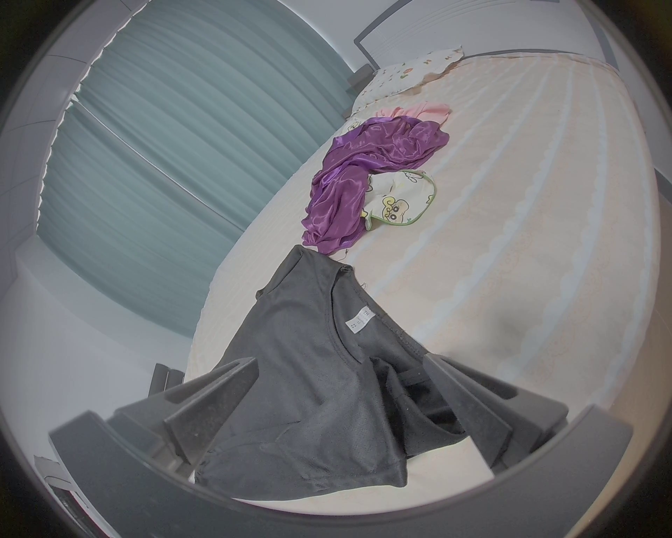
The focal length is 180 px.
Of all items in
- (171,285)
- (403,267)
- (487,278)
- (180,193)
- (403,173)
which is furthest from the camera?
(171,285)

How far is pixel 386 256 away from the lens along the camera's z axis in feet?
0.759

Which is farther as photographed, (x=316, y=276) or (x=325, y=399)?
(x=316, y=276)

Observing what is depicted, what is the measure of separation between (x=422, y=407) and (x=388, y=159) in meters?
0.356

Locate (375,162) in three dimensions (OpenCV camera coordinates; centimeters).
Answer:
(6.5, -17.9, 27.5)

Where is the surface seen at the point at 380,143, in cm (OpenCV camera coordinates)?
(8.5, -24.0, 30.1)

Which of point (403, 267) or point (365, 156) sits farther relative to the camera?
point (365, 156)

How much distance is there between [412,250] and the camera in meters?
0.209

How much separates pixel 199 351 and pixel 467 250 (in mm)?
891

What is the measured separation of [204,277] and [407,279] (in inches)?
79.25

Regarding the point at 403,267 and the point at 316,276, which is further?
the point at 316,276

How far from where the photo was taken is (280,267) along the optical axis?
1.208 ft

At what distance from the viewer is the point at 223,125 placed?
102.2cm

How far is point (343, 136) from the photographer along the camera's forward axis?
0.391 m

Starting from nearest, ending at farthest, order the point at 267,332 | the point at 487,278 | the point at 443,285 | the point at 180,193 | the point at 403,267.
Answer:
the point at 487,278 → the point at 443,285 → the point at 403,267 → the point at 267,332 → the point at 180,193

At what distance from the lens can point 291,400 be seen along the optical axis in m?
0.191

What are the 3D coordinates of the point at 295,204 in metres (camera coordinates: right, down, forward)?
(-0.150, -0.243, 0.649)

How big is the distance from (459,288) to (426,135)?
0.896 ft

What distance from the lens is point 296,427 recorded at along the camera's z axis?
16.1 centimetres

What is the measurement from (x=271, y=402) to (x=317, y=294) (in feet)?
0.562

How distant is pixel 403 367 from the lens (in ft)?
0.459

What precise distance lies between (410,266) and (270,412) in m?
0.263

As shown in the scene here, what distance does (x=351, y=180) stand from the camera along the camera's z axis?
243mm
